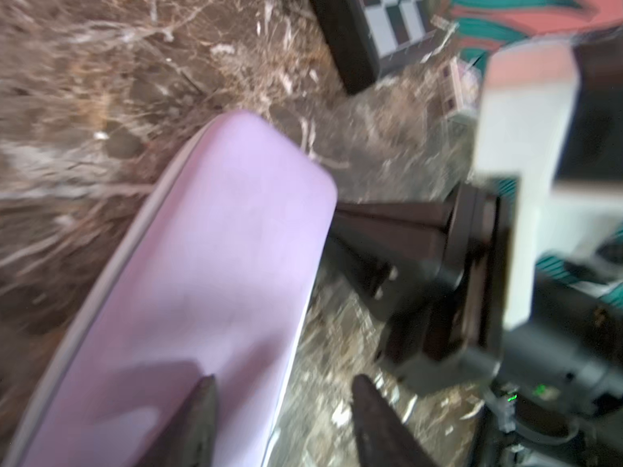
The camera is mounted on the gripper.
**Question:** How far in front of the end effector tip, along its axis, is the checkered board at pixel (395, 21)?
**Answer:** 23 cm

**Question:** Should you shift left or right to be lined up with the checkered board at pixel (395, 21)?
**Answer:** Right

